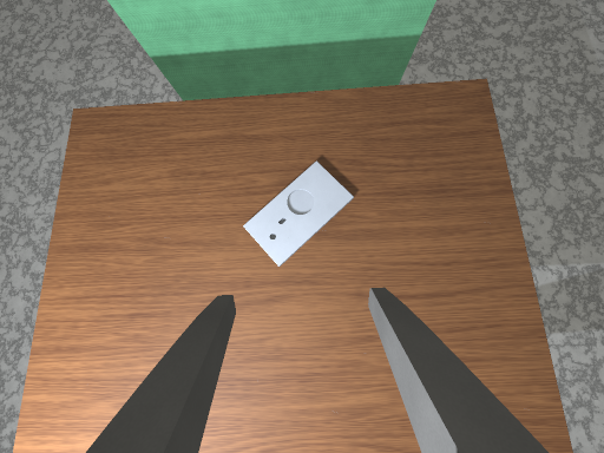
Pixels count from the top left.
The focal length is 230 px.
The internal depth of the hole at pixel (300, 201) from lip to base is 0.4 centimetres.
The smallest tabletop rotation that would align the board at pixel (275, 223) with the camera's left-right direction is 43°.
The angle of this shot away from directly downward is 12°.
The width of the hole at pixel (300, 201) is 4.0 centimetres.
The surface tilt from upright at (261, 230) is 90°.
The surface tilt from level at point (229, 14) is 90°.
